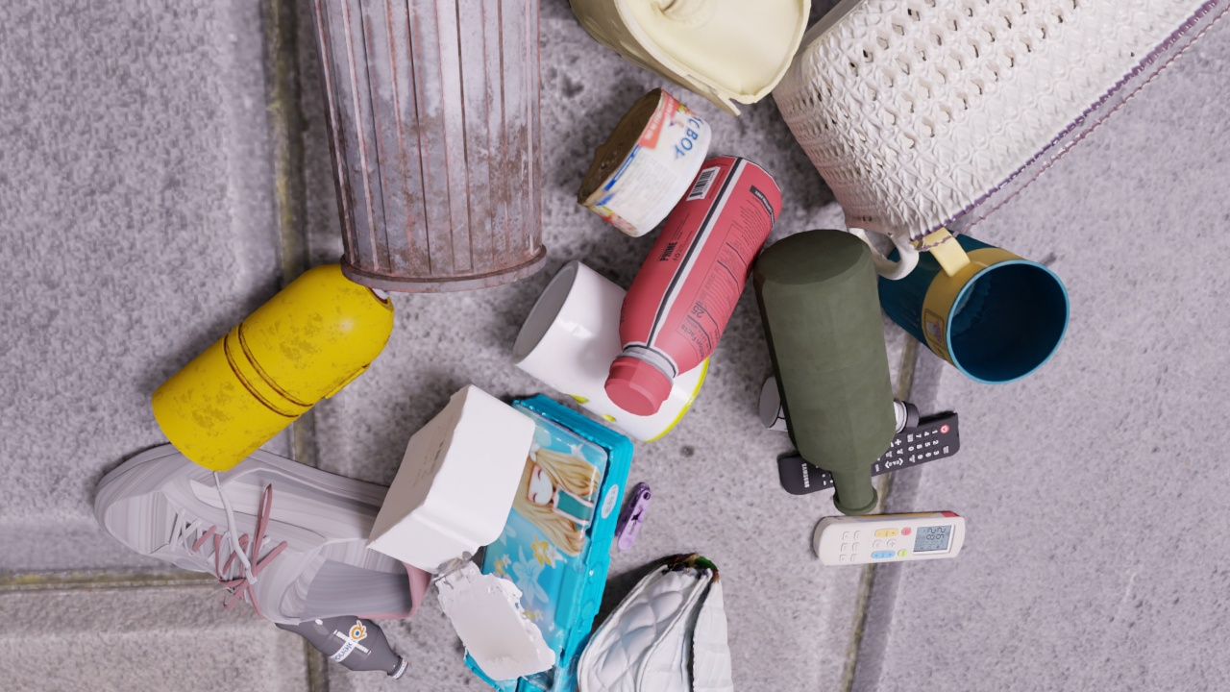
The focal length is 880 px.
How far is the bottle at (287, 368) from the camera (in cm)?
56.1
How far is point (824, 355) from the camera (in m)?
0.538
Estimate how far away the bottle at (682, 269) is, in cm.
53.8
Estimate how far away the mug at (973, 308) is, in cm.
59.3
